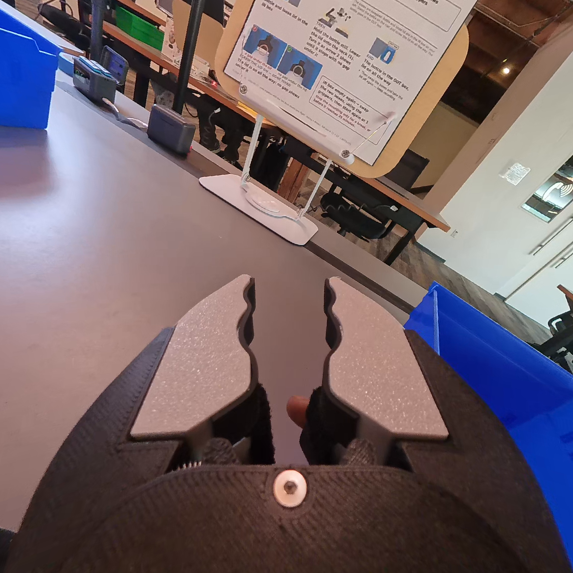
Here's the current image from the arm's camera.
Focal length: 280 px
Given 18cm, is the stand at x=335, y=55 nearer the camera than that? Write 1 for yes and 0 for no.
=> 0
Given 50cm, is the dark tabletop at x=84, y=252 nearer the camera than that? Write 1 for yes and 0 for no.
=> 1
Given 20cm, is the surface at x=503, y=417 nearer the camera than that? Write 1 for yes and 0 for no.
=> 0
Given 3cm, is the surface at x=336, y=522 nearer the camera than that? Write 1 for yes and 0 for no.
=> 0
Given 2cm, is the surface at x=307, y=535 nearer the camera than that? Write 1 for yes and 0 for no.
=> 0
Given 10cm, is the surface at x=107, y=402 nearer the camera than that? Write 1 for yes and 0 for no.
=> 1
